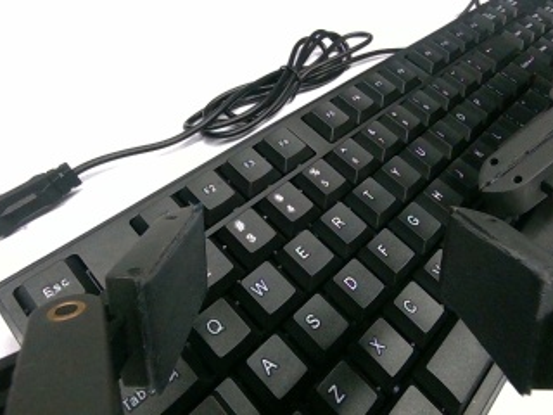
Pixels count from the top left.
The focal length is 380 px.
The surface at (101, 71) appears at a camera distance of 20.0 centimetres.
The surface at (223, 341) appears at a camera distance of 11.0 centimetres.
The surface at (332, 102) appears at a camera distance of 18.0 centimetres.
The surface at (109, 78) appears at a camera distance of 19.8 centimetres.
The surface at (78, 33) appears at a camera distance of 21.7 centimetres.
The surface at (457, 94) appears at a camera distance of 19.1 centimetres.
